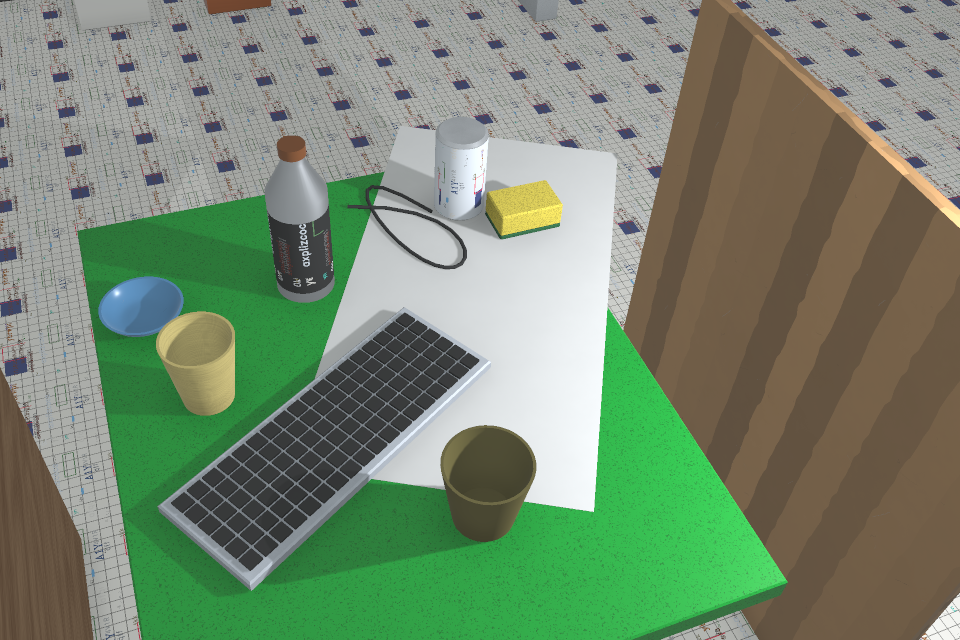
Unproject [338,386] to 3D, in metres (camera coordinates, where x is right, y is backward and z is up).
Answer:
(-0.152, -1.037, -0.072)

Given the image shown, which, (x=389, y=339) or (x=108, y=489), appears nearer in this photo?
(x=389, y=339)

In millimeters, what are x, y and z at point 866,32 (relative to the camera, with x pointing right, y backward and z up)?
(1211, -3016, 901)

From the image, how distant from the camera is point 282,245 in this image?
1.082 metres

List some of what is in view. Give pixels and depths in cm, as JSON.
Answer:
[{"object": "bowl", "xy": [140, 306], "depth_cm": 111.9}]

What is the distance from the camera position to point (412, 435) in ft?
3.295

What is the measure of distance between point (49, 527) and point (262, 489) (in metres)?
0.631

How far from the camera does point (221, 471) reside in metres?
0.958

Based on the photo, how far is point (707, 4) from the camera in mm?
1323

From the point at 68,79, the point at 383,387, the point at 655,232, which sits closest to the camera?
the point at 383,387

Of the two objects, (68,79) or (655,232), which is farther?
(68,79)

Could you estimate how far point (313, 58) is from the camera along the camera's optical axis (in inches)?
107.97

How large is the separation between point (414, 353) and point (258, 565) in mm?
296

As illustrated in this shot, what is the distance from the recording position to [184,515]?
3.023 ft

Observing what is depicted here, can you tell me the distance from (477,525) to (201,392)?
0.317 metres

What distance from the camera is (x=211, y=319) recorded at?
1.003 meters

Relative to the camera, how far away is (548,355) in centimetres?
110.7

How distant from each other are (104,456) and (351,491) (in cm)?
100.7
